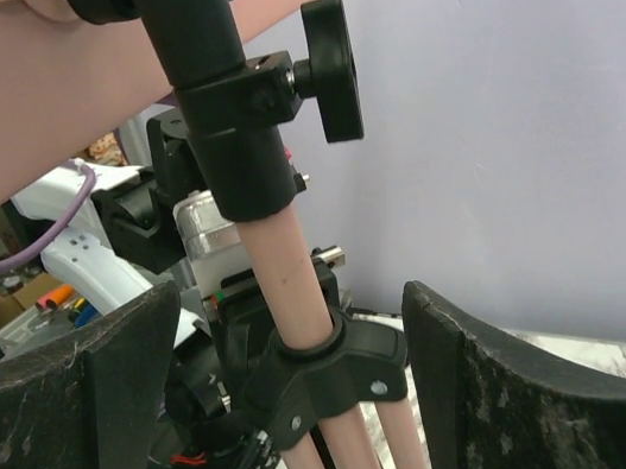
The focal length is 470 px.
Prompt: What distance separates the black tilt knob located at (334, 68) from pixel (118, 443)?
(1) 4 centimetres
(2) 10 centimetres
(3) 16 centimetres
(4) 7 centimetres
Response: 2

Prompt: What distance separates the black leg hub located at (339, 373) from pixel (81, 162)?
(1) 37 centimetres
(2) 66 centimetres
Response: 1

Prompt: What distance separates pixel (451, 336) from pixel (221, 323)?
(1) 9 centimetres
(2) 15 centimetres
Response: 2

Prompt: What distance separates pixel (391, 166) from pixel (557, 233)?
(1) 39 centimetres
(2) 21 centimetres
Response: 2

